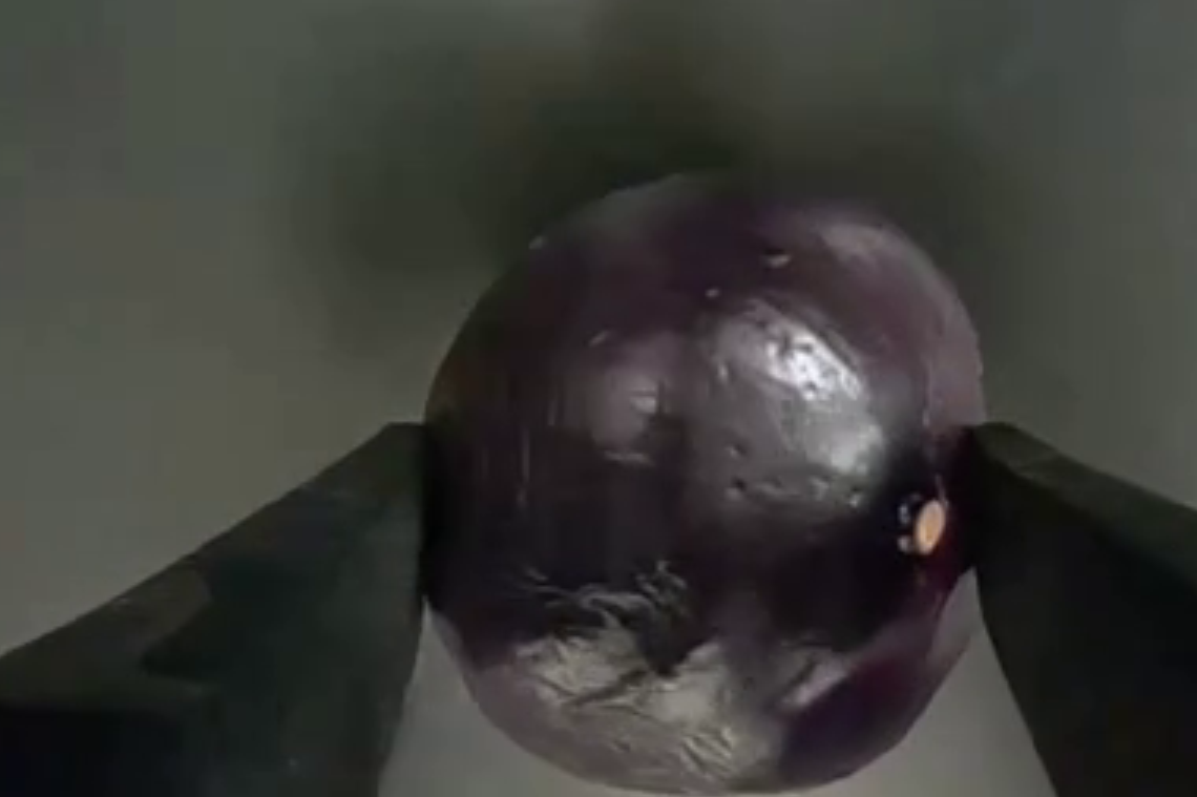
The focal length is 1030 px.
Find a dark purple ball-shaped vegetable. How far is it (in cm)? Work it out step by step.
Pixel: (704, 407)
Edges: (682, 793), (719, 179)
Size in the image = √((719 − 682)² + (793 − 179)²) = 615 px
Physical size ≈ 6.2 cm
Depth = focal length × physical size ÷ size in the image = 1030 × 6.2 ÷ 615 = 10.4 cm
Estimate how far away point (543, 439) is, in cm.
9.7
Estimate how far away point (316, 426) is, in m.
0.160
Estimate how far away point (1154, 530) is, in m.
0.078
